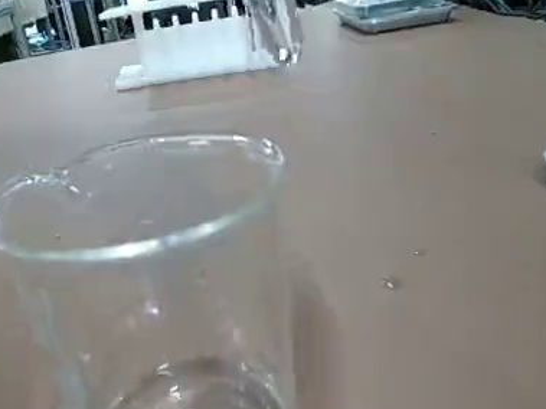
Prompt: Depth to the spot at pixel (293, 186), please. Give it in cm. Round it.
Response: 38

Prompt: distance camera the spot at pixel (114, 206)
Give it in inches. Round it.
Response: 7

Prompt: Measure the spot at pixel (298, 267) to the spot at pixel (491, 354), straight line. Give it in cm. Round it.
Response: 10

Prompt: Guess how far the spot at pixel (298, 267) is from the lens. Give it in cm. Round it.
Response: 29

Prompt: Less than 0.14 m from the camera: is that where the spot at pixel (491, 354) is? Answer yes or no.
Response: No

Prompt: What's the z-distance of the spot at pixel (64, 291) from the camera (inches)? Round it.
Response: 8

